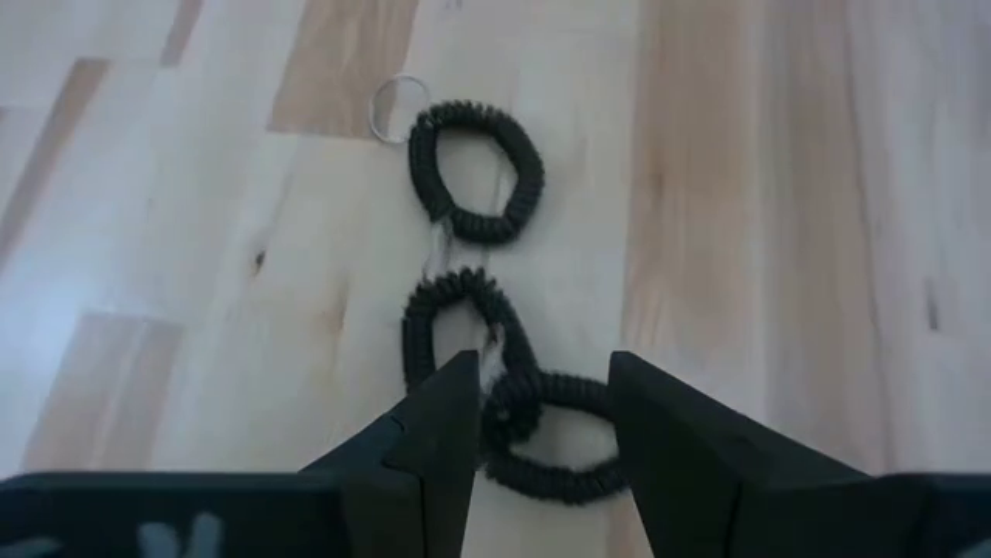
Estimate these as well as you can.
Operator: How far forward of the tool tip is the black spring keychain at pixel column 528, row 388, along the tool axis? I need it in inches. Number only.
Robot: 0.9
